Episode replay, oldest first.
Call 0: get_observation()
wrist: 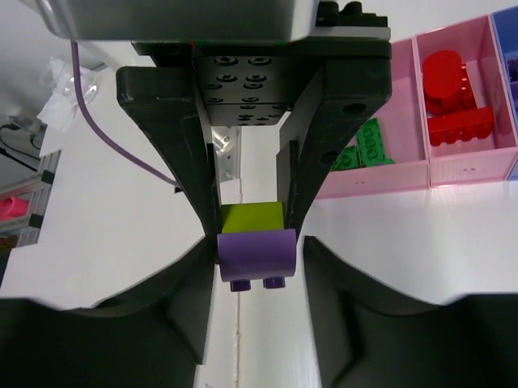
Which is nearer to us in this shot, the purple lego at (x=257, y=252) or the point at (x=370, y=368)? The point at (x=370, y=368) is closer.
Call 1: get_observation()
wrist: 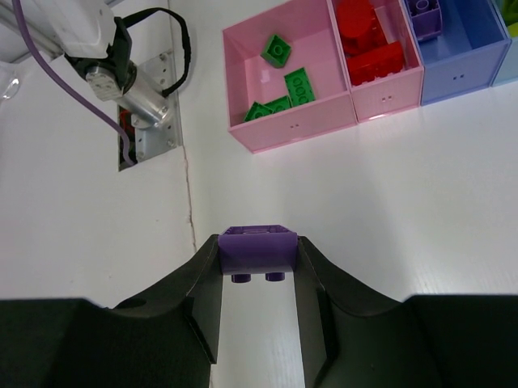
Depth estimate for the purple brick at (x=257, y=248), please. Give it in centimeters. Around 13.2 centimetres.
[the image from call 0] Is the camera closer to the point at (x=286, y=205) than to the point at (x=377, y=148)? yes
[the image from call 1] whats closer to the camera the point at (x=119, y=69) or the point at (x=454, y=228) Pretty sure it's the point at (x=454, y=228).
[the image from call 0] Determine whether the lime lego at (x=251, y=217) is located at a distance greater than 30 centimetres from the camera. no
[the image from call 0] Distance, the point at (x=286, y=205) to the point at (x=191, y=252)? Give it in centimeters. 5.4 centimetres
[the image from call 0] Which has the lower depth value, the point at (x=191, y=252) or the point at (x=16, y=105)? Pretty sure it's the point at (x=191, y=252).
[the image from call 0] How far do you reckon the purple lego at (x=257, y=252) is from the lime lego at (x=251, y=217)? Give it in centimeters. 3.6 centimetres or so.
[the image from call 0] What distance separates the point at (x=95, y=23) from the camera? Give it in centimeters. It's roughly 6.4 centimetres from the lens.
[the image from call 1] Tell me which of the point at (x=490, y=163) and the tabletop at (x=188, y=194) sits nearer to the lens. Closer: the point at (x=490, y=163)
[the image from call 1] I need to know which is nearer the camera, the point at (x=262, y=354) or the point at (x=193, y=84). Should be the point at (x=262, y=354).
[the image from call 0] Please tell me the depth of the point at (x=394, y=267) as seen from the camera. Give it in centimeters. Approximately 36.1 centimetres.
